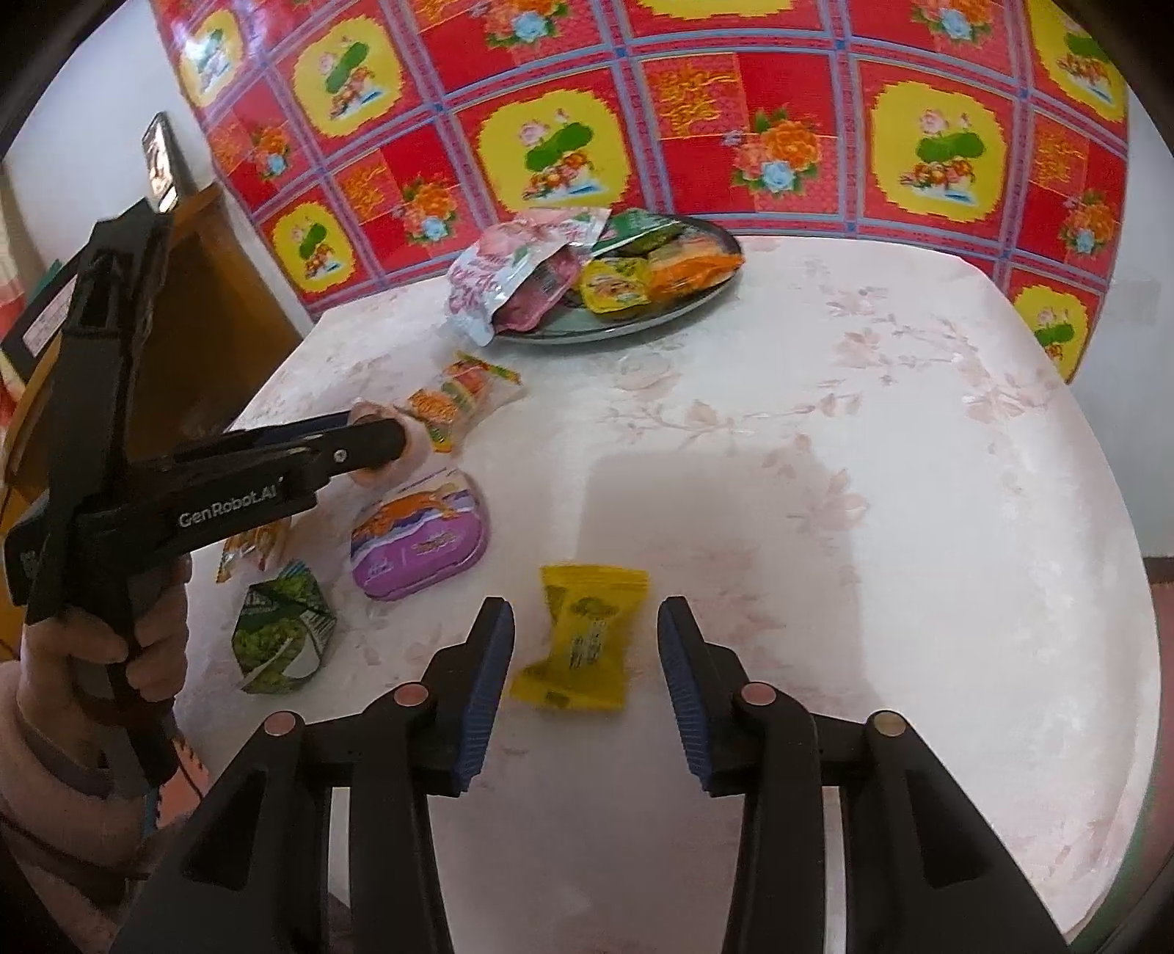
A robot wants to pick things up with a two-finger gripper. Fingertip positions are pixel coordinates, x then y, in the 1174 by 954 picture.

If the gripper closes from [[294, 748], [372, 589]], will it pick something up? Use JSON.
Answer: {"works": false, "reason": "slips"}

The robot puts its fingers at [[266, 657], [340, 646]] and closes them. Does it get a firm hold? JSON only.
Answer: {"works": true}

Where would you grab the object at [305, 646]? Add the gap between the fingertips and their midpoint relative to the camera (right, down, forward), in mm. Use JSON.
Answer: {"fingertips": [[258, 707], [329, 567]], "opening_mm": 76, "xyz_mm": [-131, 64, 160]}

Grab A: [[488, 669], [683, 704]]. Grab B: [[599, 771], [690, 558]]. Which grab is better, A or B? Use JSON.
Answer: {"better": "A", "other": "slips"}

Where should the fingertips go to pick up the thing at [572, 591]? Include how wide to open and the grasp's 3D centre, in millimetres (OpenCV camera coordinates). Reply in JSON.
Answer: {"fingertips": [[561, 535], [630, 768]], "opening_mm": 83, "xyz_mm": [1, 46, 134]}

